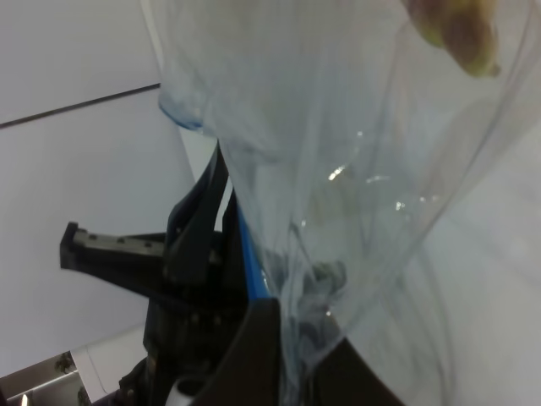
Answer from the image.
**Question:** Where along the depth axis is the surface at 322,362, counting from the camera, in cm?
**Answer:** 8.9 cm

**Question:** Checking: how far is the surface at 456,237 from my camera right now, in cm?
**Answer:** 31.4 cm

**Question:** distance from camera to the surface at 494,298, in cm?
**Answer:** 29.7 cm

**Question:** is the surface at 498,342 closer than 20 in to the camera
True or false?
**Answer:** true

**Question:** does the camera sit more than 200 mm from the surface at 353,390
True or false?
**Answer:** false

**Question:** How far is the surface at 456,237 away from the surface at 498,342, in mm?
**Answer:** 66 mm

